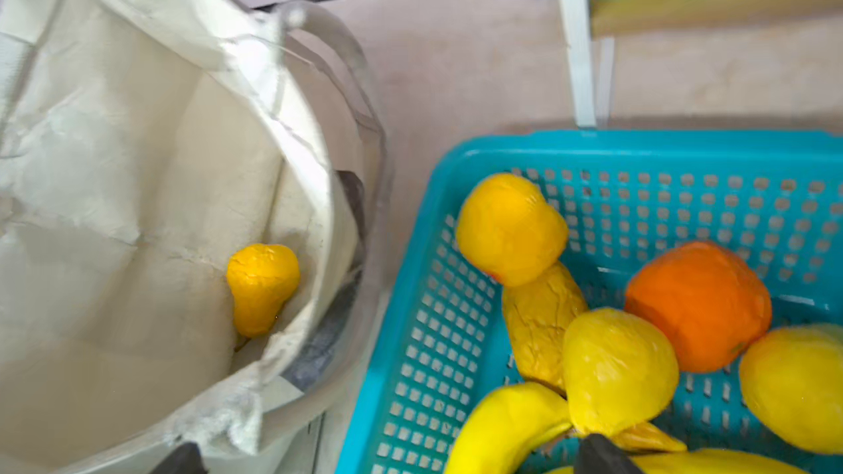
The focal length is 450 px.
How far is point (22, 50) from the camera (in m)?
0.303
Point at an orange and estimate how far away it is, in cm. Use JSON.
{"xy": [693, 291], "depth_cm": 23.7}
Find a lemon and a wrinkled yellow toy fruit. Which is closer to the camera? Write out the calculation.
Lemon: pixel (618, 355), depth ≈ 22.5 cm
Wrinkled yellow toy fruit: pixel (264, 275), depth ≈ 40.4 cm
Compare the depths: 22.5 < 40.4
Closer to the camera: lemon
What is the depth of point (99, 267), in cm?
35.1
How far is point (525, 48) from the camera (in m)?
0.463
